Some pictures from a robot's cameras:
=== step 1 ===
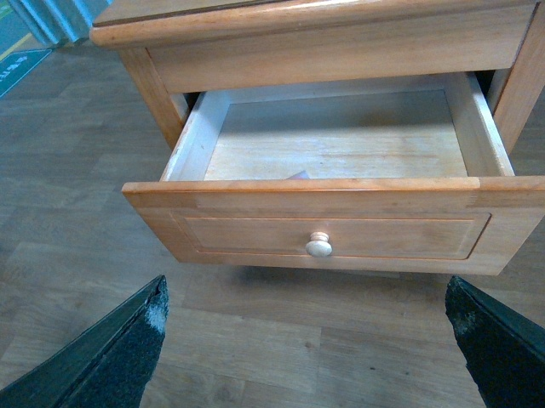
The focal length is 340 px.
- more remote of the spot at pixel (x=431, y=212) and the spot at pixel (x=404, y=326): The spot at pixel (x=404, y=326)
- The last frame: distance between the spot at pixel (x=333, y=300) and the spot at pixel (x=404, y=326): 12.9 cm
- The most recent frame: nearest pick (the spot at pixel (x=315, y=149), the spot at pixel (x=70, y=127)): The spot at pixel (x=315, y=149)
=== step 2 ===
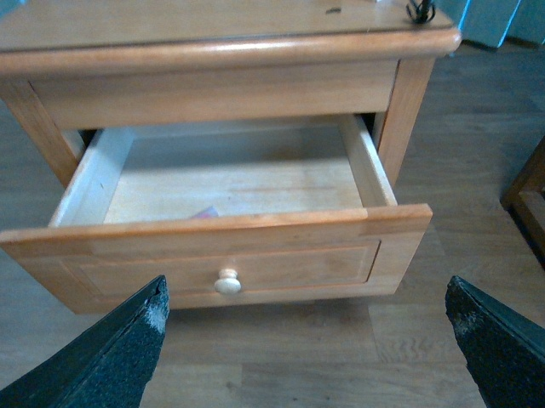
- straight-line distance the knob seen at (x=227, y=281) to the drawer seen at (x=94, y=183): 21.6 cm
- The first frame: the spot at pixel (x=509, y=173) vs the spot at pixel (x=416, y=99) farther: The spot at pixel (x=416, y=99)
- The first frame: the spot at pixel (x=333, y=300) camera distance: 63.4 cm
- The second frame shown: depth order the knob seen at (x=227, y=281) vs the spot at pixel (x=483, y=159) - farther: The spot at pixel (x=483, y=159)
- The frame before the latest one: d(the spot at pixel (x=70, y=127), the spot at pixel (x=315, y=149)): 106.9 cm
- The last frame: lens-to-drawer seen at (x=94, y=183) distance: 40.4 cm
